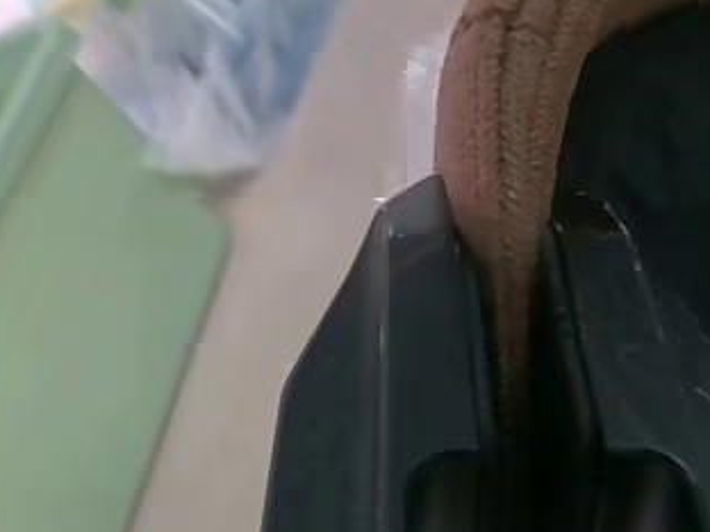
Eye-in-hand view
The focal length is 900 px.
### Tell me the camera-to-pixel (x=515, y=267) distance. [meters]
0.072

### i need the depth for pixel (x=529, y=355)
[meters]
0.071

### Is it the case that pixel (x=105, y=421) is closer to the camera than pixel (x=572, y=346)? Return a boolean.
False

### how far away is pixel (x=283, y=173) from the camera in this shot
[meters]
0.420

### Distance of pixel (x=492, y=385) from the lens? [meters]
0.070

